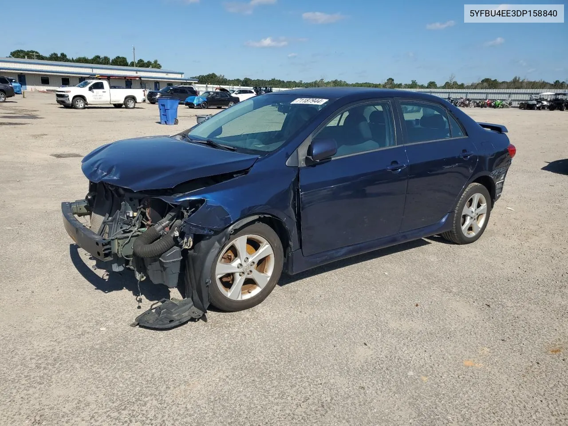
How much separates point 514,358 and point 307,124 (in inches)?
96.0

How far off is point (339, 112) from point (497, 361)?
240 centimetres

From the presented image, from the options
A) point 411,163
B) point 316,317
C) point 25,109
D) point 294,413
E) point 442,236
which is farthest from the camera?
point 25,109

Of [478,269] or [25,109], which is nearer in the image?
[478,269]

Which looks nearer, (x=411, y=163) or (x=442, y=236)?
(x=411, y=163)

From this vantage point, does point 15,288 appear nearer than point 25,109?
Yes

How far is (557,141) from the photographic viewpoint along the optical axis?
55.5 ft

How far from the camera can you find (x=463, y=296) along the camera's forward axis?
167 inches

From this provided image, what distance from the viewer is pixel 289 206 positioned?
3.74 meters

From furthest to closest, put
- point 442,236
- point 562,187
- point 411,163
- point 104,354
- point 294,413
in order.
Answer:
point 562,187 > point 442,236 > point 411,163 > point 104,354 > point 294,413

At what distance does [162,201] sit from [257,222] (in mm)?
761

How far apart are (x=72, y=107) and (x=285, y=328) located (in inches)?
1223

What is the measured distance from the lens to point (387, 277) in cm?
457

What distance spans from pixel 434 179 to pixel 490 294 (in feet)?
4.19

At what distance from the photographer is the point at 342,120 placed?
167 inches

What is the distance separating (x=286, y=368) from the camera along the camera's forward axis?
305 centimetres

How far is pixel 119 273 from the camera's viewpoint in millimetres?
4344

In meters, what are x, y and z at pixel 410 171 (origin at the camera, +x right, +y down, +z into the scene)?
(1.25, -0.41, 4.52)

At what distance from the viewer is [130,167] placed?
358 cm

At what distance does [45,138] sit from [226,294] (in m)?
12.9

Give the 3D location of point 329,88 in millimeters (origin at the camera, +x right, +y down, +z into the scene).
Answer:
(485, -1327, 4871)

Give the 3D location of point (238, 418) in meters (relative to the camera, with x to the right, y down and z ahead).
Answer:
(-0.26, 1.16, 2.58)

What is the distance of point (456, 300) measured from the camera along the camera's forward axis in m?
4.15
